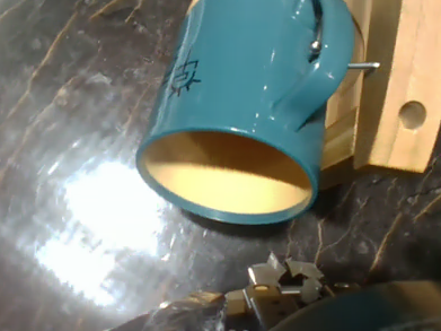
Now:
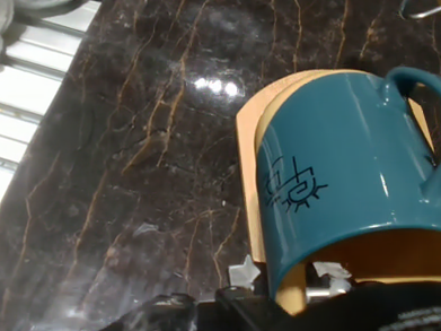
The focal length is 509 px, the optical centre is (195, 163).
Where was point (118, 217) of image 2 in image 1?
[76, 61]
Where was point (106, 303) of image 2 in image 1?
[47, 135]
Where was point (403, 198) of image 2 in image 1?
[253, 109]
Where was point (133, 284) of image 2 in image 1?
[75, 125]
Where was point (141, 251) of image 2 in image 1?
[90, 98]
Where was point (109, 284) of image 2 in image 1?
[54, 119]
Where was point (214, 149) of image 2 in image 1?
hidden
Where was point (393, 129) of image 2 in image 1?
[285, 43]
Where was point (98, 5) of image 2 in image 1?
out of view
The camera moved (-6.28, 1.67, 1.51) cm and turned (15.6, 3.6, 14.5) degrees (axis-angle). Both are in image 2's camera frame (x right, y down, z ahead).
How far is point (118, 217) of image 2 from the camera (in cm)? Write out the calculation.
In image 1: (76, 61)
Lens distortion: small
With the camera's turn undone = (76, 61) rotated by (-15.6, -3.6, -14.5) degrees = (39, 236)
Parallax in x = 39 - 118 = -79 px
Pixels from centre = 39 - 195 = -156 px
Depth = (focal length * move right - pixels from centre * move ahead) / parallax = (509 * (-6.28) - (-156) * 1.51) / (-79) = (-3196.52 - (-235.56)) / (-79) = -2960.96 / (-79) = 37.5 cm
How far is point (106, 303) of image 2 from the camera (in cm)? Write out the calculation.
In image 1: (47, 135)
Lens distortion: small
With the camera's turn undone = (47, 135) rotated by (-15.6, -3.6, -14.5) degrees = (22, 320)
Parallax in x = 22 - 106 = -84 px
Pixels from centre = 22 - 195 = -173 px
Depth = (focal length * move right - pixels from centre * move ahead) / parallax = (509 * (-6.28) - (-173) * 1.51) / (-84) = (-3196.52 - (-261.23)) / (-84) = -2935.29 / (-84) = 34.9 cm
